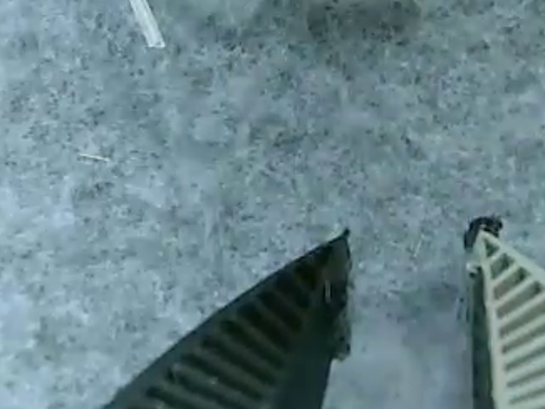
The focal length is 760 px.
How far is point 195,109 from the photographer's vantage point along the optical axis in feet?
0.480

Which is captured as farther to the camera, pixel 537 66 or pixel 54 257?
pixel 54 257

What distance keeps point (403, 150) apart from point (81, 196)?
2.56 inches

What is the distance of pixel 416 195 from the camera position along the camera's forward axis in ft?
0.433

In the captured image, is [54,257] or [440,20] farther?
[54,257]

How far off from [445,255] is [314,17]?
0.049 meters

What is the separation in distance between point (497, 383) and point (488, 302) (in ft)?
0.053

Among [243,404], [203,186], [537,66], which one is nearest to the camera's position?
[243,404]

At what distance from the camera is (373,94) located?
5.27 inches

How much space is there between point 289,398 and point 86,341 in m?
0.068

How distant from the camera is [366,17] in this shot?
133mm

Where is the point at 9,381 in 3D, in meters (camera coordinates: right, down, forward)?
(-0.052, 0.035, 0.163)

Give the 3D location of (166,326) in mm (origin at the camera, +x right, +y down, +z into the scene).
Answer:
(-20, 23, 150)

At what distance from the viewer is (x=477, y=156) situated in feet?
0.420

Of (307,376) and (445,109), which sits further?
(445,109)

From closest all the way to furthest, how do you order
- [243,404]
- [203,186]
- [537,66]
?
[243,404] → [537,66] → [203,186]

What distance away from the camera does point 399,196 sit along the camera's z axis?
0.133m

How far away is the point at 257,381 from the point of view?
0.328ft

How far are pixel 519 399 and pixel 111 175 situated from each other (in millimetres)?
92

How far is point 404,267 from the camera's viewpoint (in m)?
0.134

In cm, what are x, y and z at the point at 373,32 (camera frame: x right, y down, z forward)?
(1.8, -3.1, 13.3)

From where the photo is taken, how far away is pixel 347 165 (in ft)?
0.447

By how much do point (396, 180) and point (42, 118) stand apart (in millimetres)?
73
